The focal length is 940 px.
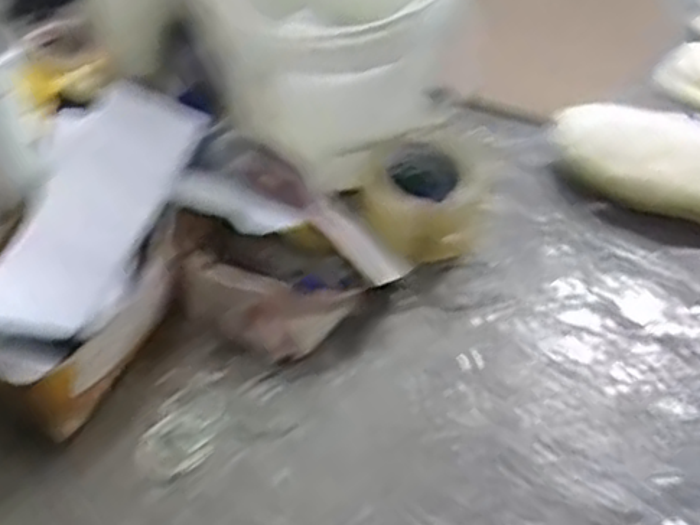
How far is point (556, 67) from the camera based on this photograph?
98.2 centimetres

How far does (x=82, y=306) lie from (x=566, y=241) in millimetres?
429

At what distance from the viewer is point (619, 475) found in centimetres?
72.1

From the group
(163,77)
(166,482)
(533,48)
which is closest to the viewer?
(166,482)

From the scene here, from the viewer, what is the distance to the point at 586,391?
76.9 centimetres

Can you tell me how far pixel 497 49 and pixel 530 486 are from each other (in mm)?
434

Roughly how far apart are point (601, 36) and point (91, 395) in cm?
63.9

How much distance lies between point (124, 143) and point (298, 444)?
0.940 ft

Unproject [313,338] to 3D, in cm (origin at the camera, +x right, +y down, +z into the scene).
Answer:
(-3.3, 6.0, 76.4)

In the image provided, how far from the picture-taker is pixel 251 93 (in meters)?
0.83

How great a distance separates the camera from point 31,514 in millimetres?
683

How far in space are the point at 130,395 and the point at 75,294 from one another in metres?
0.10

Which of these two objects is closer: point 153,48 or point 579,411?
point 579,411

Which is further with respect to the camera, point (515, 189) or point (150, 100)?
point (515, 189)

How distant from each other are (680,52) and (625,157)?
0.19 meters

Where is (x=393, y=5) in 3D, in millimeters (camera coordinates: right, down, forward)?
(36, -242, 884)

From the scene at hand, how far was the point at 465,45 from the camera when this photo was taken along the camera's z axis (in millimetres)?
908

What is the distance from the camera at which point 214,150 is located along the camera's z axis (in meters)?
0.78

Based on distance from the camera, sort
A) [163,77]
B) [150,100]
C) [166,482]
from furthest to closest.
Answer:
1. [163,77]
2. [150,100]
3. [166,482]

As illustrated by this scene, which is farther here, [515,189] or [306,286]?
[515,189]

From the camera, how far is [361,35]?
76.5cm

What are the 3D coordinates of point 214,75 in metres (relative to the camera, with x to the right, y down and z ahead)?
(-0.126, -0.170, 0.836)

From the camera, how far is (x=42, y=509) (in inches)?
27.01
